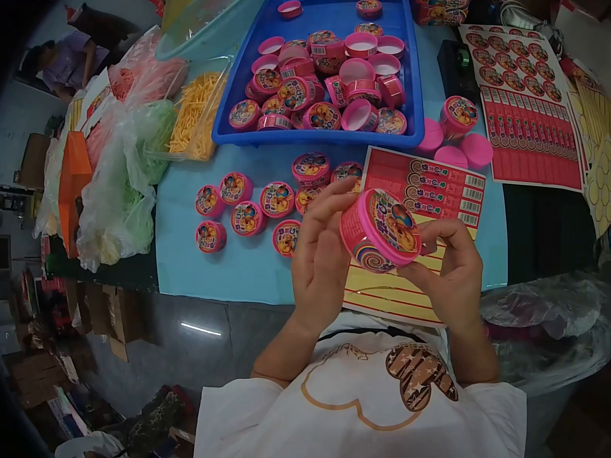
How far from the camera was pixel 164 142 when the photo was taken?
1.589 feet

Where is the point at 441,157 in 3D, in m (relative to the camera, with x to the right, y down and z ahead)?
(0.227, -0.125, 0.340)

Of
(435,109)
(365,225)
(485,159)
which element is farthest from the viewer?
(435,109)

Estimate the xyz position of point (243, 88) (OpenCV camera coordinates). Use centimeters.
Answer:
(-14.2, -29.9, 43.3)

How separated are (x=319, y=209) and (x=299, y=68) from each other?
1.083 feet

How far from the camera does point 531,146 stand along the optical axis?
0.286 meters

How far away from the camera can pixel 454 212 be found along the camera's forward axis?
0.337 metres

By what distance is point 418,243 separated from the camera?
17.2 centimetres

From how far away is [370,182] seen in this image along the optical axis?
37.1 centimetres

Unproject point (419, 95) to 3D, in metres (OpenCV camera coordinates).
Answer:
(0.177, -0.222, 0.308)

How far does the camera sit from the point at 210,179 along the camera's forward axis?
491mm

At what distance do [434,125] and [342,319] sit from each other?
390 mm

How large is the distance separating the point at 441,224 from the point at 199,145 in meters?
0.487

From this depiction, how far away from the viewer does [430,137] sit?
0.349 m

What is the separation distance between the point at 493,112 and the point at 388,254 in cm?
43.1

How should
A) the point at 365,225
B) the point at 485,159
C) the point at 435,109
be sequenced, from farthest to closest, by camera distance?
1. the point at 435,109
2. the point at 485,159
3. the point at 365,225

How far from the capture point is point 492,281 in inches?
12.86

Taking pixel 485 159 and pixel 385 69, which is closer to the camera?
pixel 485 159

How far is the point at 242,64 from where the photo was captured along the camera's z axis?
1.340 ft

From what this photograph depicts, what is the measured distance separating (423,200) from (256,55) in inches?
19.00

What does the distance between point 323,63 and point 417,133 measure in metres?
0.238

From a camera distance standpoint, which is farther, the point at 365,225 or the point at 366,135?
the point at 366,135

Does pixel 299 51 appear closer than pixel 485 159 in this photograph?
No
